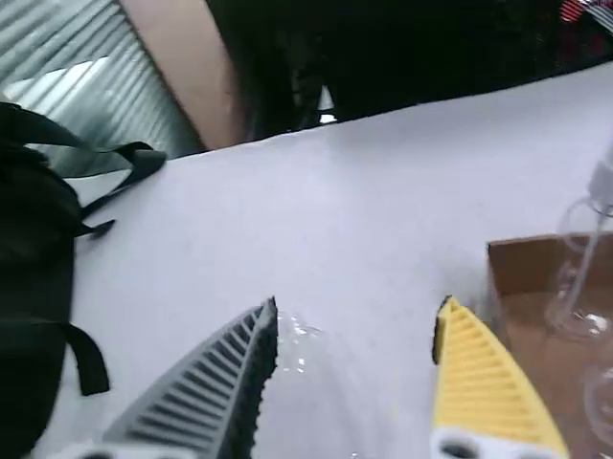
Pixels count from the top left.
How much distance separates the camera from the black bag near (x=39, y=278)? 44 centimetres from the camera.
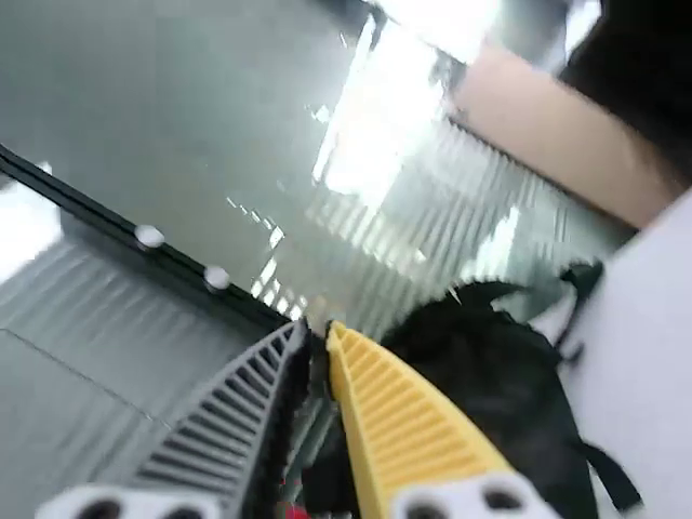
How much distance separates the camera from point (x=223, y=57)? 86 centimetres from the camera.
